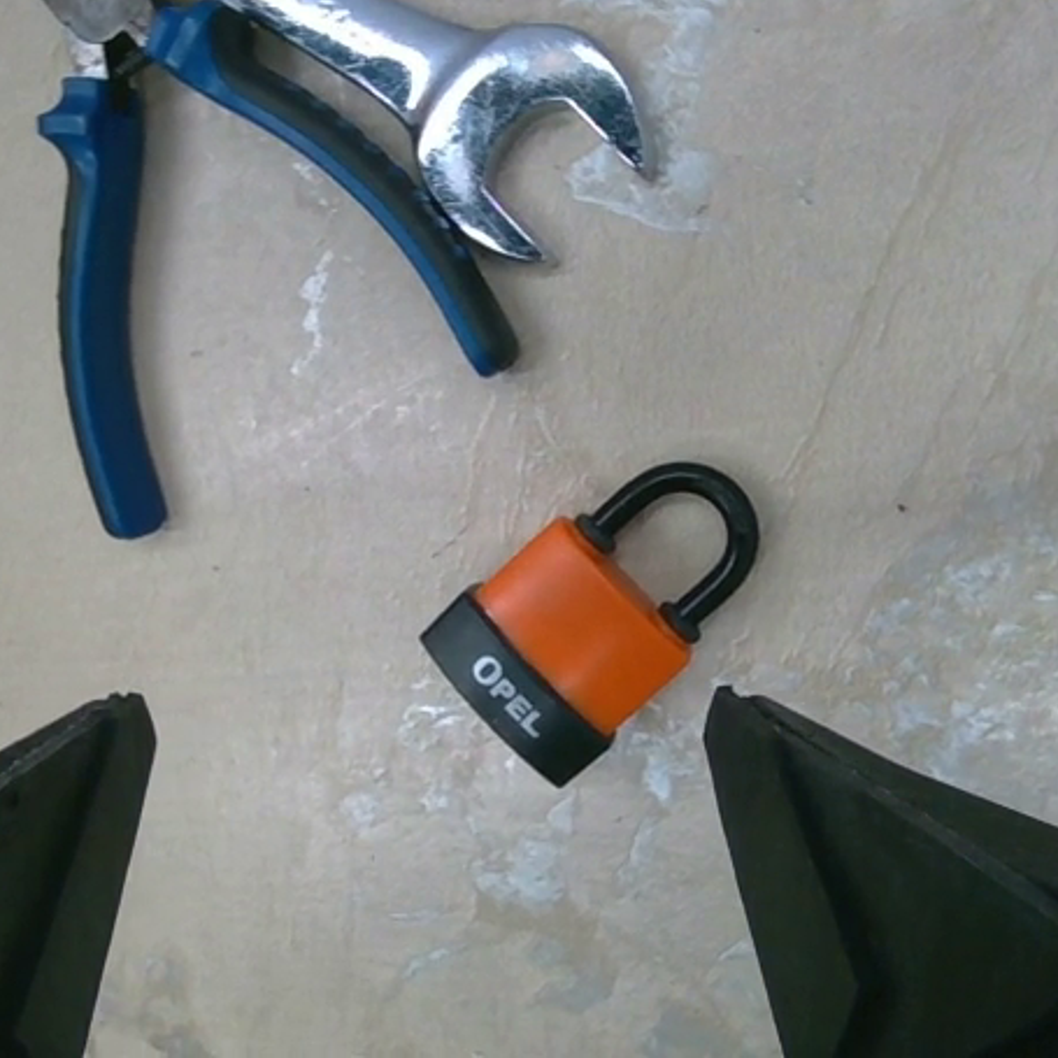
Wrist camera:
<question>Determine the physical width of the padlock at [559, 649]. Report lengths in inches. Number only.</question>
<answer>1.6</answer>
<question>The wrench at [463, 80] and the padlock at [559, 649]: distance? Report lengths in inches. Number only.</question>
<answer>4.8</answer>
